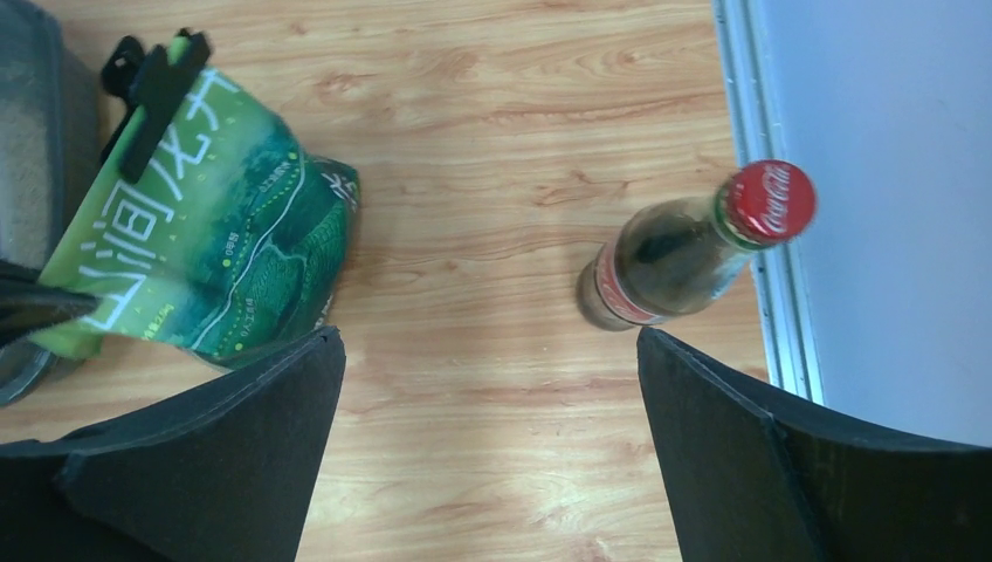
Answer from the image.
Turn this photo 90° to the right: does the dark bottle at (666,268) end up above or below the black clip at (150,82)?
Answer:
below
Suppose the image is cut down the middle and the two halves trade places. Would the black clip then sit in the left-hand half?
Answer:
no
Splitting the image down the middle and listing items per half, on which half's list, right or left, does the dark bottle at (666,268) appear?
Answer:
right
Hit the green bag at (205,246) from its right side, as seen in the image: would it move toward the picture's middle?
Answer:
no
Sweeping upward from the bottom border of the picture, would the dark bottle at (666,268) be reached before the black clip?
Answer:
yes
